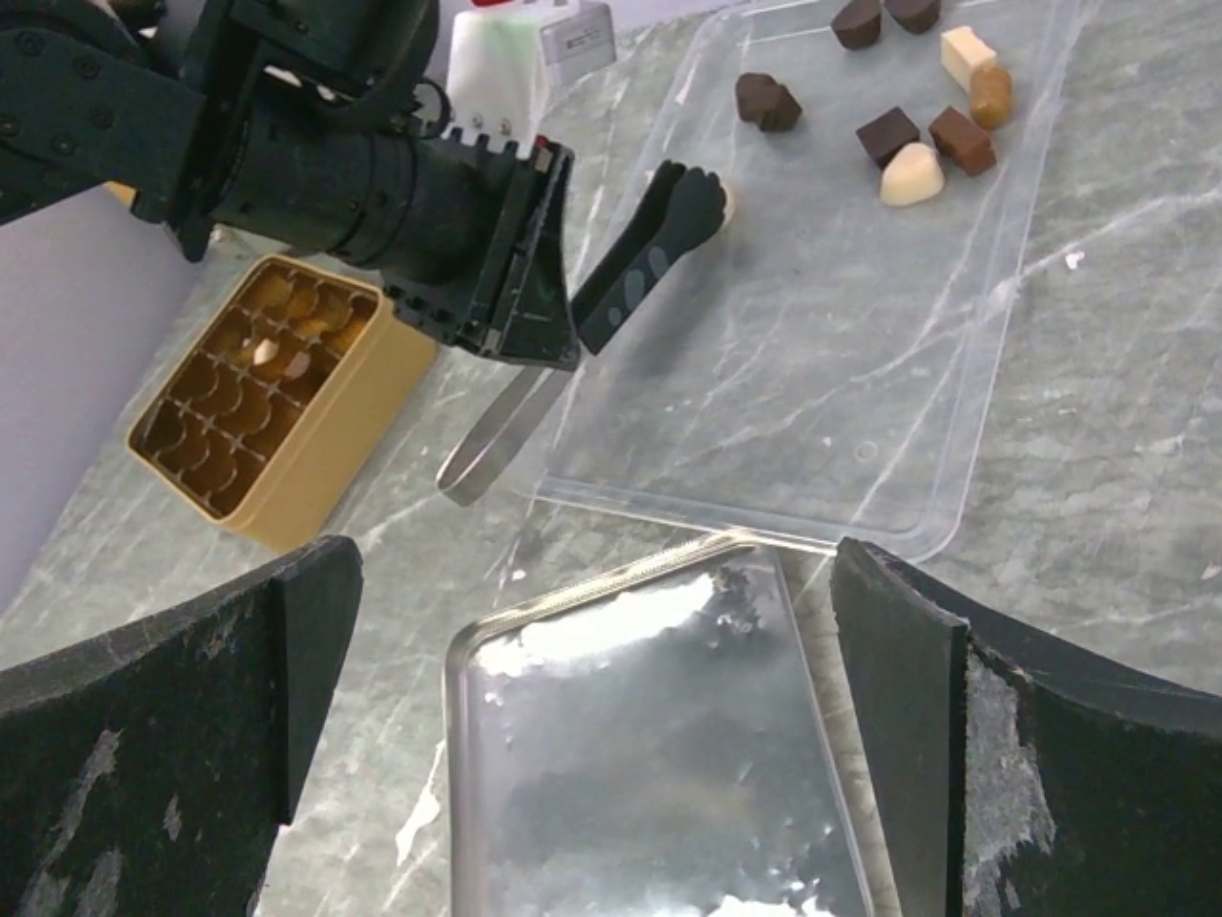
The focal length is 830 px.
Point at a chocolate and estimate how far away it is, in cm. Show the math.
Location: (963, 142)
Endpoints: (938, 117), (989, 168)
Span in pixels = √((989 - 938)² + (168 - 117)²) = 72 px
True span ≈ 3.8 cm
Depth = focal length · true span / span in pixels = 830 · 3.8 / 72 = 43.8 cm
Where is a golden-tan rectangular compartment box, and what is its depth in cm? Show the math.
Location: (264, 421)
Endpoints: (202, 511), (369, 285)
Span in pixels = √((369 - 202)² + (511 - 285)²) = 281 px
True span ≈ 18.2 cm
Depth = focal length · true span / span in pixels = 830 · 18.2 / 281 = 53.8 cm
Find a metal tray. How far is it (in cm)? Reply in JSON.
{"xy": [648, 791], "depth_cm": 35.9}
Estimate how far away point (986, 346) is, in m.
0.38
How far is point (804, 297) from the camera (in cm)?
44.8
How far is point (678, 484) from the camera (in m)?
0.43
